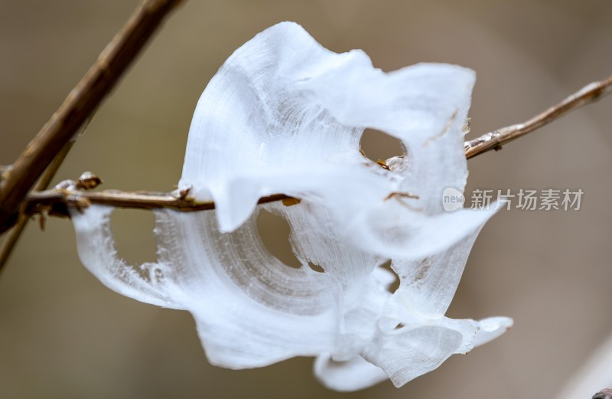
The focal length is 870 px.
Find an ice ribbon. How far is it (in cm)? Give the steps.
Location: (332, 224)
Edge pixels: (118, 292), (463, 154)
Size in pixels = √((463 − 118)² + (292 − 154)²) = 372 px
Physical size ≈ 6.0 cm
Distance from the camera = focal length × physical size ÷ size in pixels = 870 × 6.0 ÷ 372 = 14.0 cm
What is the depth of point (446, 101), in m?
0.135
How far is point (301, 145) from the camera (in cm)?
14.5
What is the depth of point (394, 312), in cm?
14.6
